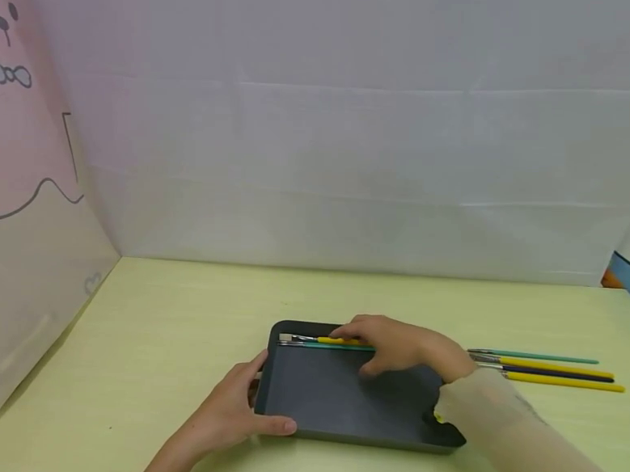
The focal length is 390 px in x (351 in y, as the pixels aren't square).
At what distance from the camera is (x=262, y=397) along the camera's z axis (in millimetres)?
560

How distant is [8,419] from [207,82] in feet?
1.996

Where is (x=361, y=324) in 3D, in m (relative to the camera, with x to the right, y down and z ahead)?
(0.062, 0.134, 0.545)

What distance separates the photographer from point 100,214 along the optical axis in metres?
0.719

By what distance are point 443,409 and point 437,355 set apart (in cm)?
6.2

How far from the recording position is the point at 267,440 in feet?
1.679

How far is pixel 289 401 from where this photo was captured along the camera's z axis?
540mm

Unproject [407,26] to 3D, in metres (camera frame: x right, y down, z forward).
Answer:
(0.124, -0.313, 0.521)

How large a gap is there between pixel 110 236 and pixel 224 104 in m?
0.392

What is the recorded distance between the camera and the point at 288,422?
477mm

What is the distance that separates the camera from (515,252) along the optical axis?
0.712m

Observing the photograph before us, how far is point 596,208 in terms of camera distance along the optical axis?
0.668 metres

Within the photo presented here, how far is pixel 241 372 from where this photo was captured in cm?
51.8

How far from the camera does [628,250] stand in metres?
0.710

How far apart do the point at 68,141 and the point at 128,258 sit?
27.3 cm

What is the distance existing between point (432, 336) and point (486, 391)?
0.273ft

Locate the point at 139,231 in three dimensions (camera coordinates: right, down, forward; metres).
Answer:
(-0.339, -0.010, 0.720)
